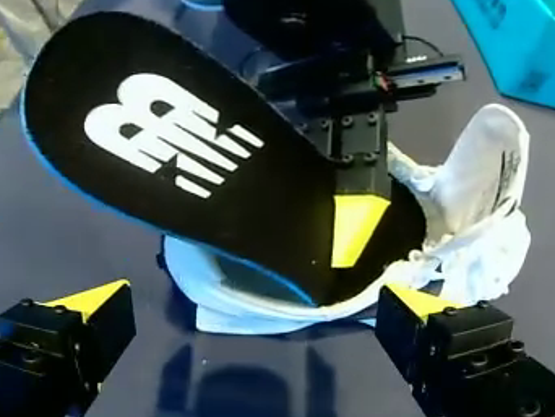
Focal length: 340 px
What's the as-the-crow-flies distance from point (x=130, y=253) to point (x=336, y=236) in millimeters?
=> 183
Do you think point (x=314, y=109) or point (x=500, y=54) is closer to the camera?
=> point (x=314, y=109)
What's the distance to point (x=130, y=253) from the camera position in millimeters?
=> 265
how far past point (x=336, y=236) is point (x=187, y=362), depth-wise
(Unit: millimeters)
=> 71
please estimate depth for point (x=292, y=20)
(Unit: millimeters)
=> 142
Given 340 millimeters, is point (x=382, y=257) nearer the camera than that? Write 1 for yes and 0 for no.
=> 1
